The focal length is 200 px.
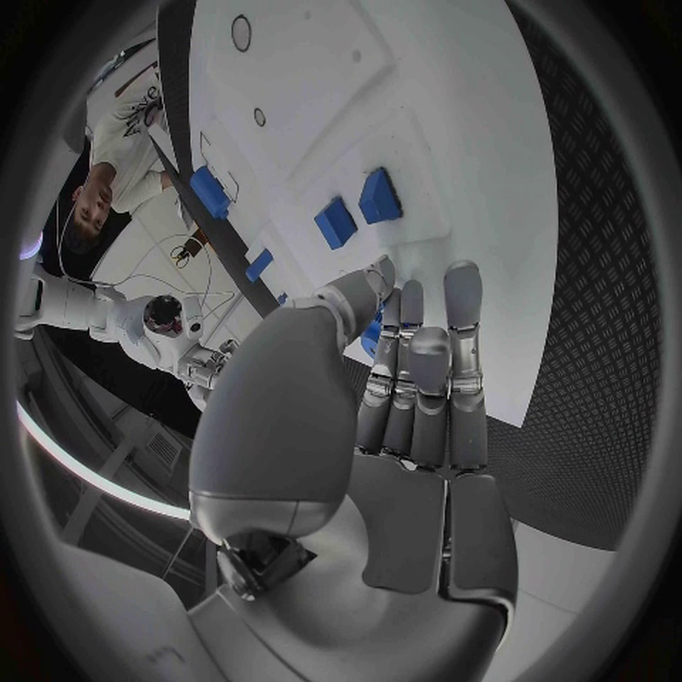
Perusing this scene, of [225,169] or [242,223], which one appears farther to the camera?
[242,223]

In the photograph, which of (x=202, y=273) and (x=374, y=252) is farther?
(x=202, y=273)

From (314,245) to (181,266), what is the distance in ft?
4.822

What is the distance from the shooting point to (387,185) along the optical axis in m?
0.078

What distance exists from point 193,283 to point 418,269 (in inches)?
63.90

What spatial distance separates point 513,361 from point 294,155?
0.620 ft

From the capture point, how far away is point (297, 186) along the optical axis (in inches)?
5.14

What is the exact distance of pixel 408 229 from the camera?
3.61 inches

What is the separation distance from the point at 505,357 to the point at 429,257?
0.079m

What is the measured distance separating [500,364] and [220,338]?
1.849 metres

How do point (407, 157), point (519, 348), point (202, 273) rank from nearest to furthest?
point (407, 157)
point (519, 348)
point (202, 273)

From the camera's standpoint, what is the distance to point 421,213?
0.266 feet

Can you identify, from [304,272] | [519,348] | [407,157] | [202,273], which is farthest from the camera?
[202,273]

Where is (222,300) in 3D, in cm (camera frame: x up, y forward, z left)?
(26.9, 136.7, 99.4)

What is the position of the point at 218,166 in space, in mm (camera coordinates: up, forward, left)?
(147, 145, 133)

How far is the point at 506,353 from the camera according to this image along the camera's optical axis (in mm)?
105

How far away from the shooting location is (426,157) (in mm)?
64

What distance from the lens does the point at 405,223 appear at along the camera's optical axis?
0.091 meters

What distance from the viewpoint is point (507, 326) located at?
0.301 feet

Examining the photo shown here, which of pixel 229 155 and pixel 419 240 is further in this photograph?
pixel 229 155

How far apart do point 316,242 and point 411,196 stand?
105 mm

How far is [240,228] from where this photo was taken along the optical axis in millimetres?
262

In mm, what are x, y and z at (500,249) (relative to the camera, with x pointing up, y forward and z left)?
(35, 70, -73)
